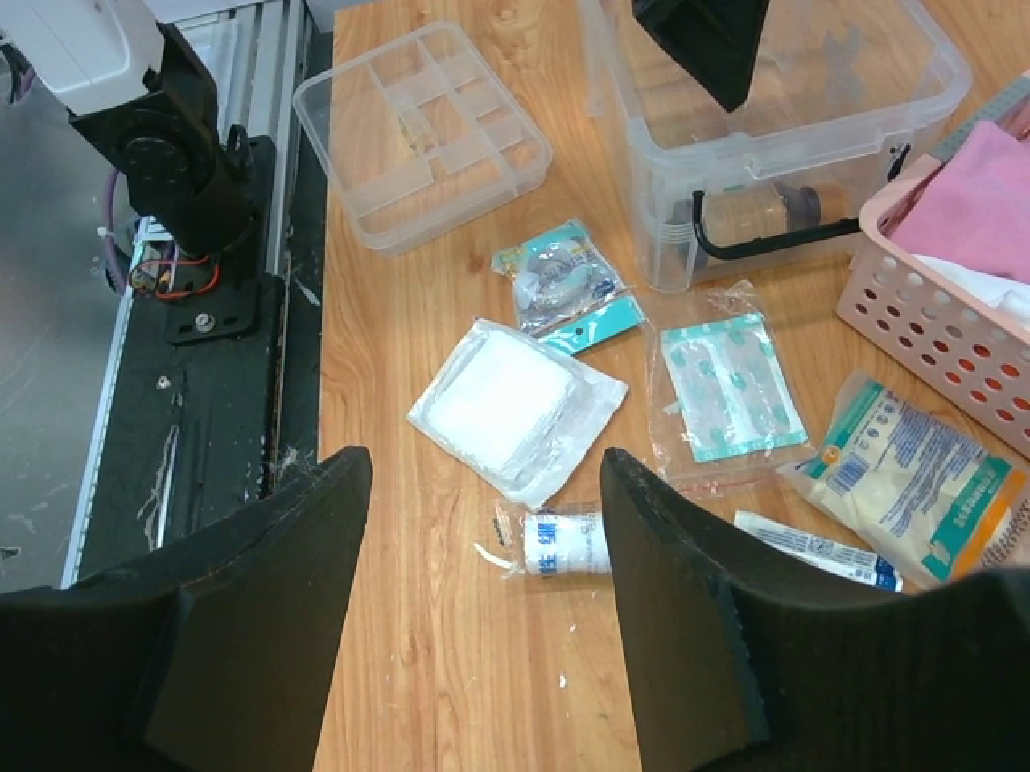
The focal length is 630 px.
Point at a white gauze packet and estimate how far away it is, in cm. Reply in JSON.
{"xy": [517, 409], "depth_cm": 37.9}
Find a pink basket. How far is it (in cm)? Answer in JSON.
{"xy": [968, 349], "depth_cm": 31.3}
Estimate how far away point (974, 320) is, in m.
0.299
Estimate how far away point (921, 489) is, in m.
0.313
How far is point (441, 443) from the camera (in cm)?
38.1
